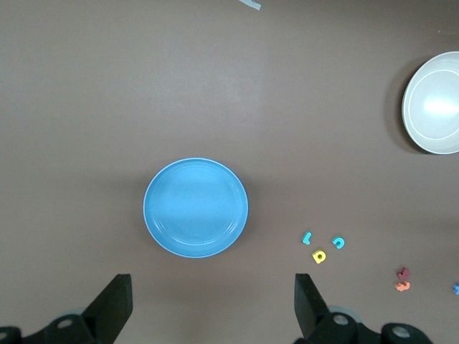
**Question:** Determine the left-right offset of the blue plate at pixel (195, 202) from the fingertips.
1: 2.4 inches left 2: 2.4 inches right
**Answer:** 1: 2.4 inches left

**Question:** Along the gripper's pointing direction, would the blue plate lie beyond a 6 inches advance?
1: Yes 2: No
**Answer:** 1: Yes

